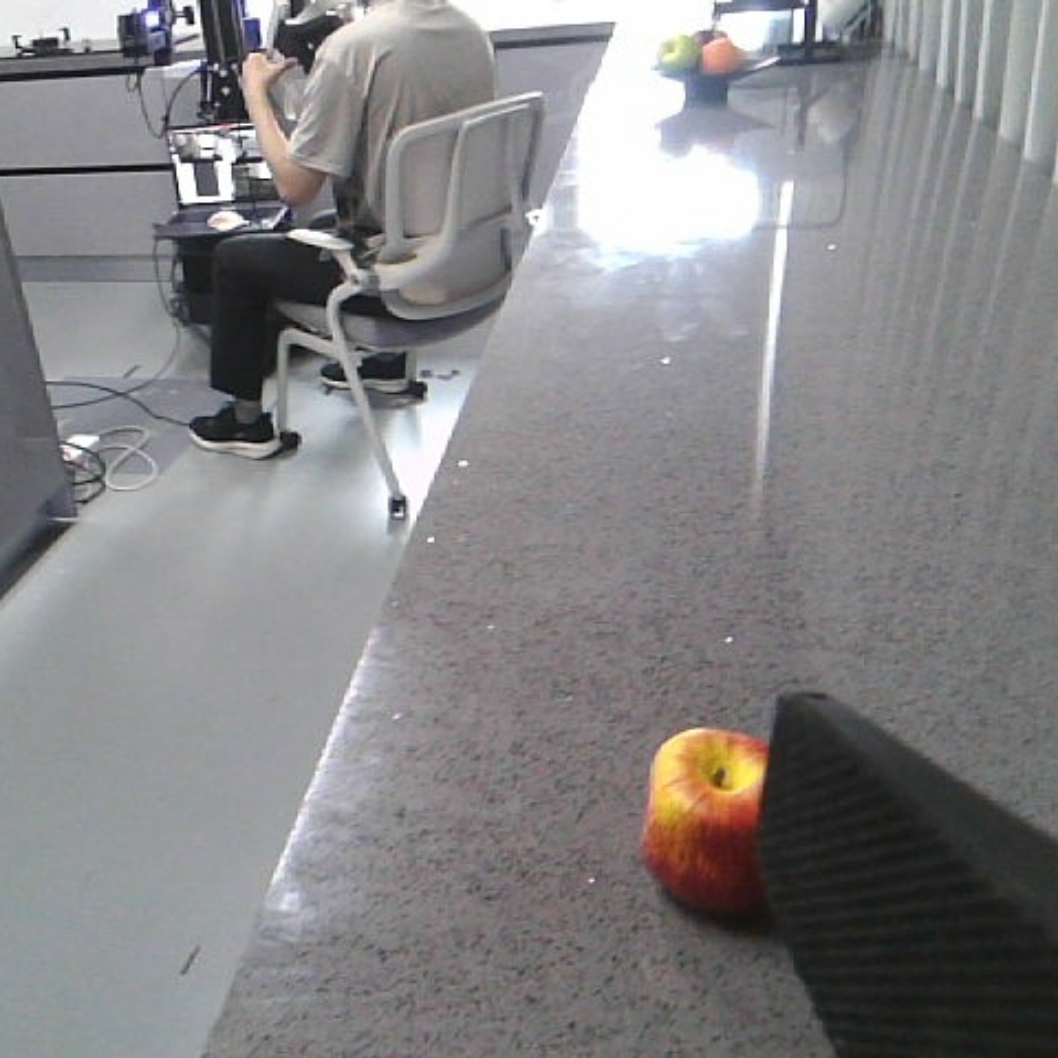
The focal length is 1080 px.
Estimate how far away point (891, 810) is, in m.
0.097
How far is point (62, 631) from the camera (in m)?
2.242
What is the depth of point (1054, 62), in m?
1.427
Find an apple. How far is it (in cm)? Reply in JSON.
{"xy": [706, 770], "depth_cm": 46.7}
